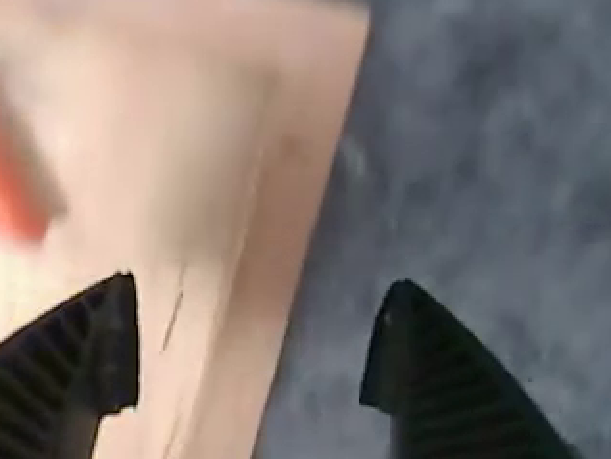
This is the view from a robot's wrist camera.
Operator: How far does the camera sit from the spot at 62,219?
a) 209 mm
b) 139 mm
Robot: b
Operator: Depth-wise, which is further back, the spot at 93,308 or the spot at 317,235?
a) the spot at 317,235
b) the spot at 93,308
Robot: a
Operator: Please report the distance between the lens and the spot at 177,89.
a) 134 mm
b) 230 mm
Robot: a
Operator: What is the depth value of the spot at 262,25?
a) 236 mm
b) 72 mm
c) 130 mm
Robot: c
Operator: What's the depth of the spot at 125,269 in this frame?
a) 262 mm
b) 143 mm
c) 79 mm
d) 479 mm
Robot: b
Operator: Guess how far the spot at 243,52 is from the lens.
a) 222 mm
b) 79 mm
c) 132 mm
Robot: c
